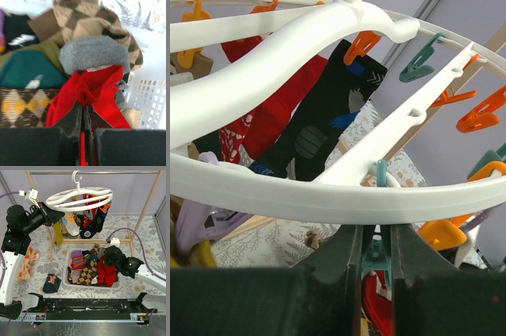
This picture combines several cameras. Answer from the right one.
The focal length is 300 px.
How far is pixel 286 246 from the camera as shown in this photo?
0.61m

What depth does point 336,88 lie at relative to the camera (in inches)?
16.92

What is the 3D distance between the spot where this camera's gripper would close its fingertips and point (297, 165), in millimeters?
378

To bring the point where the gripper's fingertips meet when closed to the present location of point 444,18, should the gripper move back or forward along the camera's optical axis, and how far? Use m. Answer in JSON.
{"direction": "forward", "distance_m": 0.661}

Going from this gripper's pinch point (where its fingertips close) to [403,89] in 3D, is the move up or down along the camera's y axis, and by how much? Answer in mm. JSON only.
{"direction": "up", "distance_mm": 278}

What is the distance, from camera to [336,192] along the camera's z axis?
102 mm

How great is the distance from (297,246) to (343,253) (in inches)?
22.02

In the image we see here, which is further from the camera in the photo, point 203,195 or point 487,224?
point 487,224

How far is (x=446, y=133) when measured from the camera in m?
0.89

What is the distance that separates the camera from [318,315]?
3.7 centimetres

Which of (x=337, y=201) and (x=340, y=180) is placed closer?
(x=337, y=201)

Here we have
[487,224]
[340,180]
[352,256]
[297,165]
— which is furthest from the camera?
[487,224]

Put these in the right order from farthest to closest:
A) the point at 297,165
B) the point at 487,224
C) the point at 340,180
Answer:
the point at 487,224, the point at 297,165, the point at 340,180

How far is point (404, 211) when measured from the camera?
10.9 centimetres

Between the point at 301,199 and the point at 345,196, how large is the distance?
0.01m

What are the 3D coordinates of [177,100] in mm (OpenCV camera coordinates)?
(-63, -27, 129)

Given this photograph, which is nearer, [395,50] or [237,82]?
[237,82]

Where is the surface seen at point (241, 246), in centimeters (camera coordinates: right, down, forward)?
(-17.3, 14.3, 57.5)

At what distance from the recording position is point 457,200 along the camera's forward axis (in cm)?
11.5

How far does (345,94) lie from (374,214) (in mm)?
347

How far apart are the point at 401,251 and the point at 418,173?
87.1 cm

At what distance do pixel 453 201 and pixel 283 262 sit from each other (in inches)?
20.84

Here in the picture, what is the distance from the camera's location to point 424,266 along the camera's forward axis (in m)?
0.07

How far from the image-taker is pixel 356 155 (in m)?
0.15

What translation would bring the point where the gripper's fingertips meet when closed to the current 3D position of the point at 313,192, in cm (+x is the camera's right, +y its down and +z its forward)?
(-2.8, -1.2, -4.6)

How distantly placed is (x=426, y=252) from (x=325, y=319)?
0.05m

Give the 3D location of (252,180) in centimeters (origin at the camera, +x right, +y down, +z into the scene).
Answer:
(-2.7, 0.4, 10.1)
